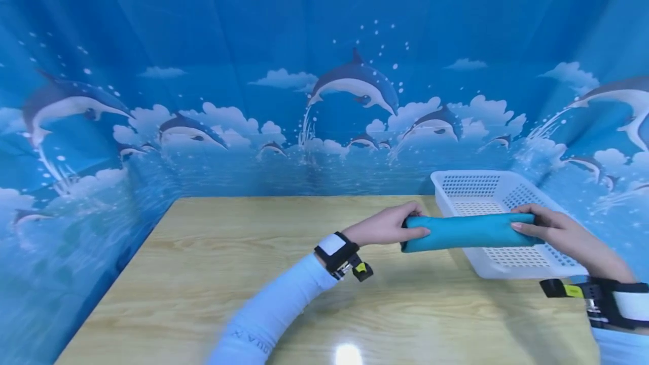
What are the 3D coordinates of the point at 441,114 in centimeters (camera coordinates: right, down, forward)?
(26.8, -17.6, 55.5)

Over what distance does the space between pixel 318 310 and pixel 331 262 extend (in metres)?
0.19

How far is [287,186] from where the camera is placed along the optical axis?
73.2cm

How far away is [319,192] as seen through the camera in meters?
0.74

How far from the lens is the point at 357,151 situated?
0.61 meters

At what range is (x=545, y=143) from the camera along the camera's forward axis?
60.1 centimetres

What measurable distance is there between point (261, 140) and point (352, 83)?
25.4 centimetres

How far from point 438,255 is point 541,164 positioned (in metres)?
0.37

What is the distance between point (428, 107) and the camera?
0.54 m

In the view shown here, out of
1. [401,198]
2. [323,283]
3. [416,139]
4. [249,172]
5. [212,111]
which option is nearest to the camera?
[323,283]

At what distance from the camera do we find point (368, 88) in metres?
0.49

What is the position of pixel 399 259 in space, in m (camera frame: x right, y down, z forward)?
(0.176, 0.205, 0.578)

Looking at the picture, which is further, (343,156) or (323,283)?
(343,156)

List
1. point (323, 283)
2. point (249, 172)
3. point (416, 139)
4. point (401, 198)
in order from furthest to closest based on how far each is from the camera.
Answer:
1. point (401, 198)
2. point (249, 172)
3. point (416, 139)
4. point (323, 283)

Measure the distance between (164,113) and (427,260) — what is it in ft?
2.30

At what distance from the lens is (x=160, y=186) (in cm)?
67.5

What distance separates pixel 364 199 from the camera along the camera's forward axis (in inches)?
29.07

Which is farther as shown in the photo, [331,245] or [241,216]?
[241,216]

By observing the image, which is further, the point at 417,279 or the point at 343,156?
the point at 343,156

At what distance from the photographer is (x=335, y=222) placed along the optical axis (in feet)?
2.15

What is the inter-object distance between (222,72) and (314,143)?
252 mm

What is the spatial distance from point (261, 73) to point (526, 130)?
65.2cm

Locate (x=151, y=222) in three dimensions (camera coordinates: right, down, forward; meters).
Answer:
(-0.502, 0.125, 0.692)
